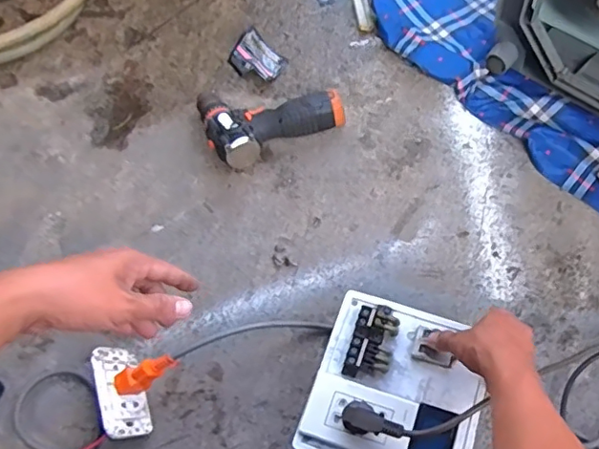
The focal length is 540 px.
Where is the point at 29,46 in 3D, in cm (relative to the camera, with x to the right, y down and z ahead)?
(-45.3, -30.5, 101.9)

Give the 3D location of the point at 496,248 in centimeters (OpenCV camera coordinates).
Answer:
(27.9, 3.5, 72.6)

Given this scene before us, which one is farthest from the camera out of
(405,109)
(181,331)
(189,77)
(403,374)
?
(189,77)

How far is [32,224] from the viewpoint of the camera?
866 mm

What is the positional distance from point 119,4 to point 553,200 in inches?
33.07

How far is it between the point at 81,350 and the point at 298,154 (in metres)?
0.40

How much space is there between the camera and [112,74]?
0.97m

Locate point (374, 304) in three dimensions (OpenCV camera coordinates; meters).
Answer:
(0.092, 0.096, 0.639)

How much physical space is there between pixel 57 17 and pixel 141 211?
43.5 centimetres

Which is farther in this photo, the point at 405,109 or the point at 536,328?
the point at 405,109

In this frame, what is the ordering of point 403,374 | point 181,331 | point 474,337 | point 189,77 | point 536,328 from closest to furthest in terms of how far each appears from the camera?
point 474,337 < point 403,374 < point 536,328 < point 181,331 < point 189,77

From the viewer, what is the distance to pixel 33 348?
30.54 inches

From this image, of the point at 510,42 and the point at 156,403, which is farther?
the point at 510,42

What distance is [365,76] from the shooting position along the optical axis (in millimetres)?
892

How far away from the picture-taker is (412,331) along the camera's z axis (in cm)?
62.3

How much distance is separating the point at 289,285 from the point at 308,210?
4.55 inches

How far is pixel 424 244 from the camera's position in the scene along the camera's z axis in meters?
0.74

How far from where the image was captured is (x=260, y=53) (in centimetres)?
92.1

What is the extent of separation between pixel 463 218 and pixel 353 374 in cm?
28.5

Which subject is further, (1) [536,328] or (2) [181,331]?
(2) [181,331]

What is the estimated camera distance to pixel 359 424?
55.8 cm

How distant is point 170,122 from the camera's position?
0.91m

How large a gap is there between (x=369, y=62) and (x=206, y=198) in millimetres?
351
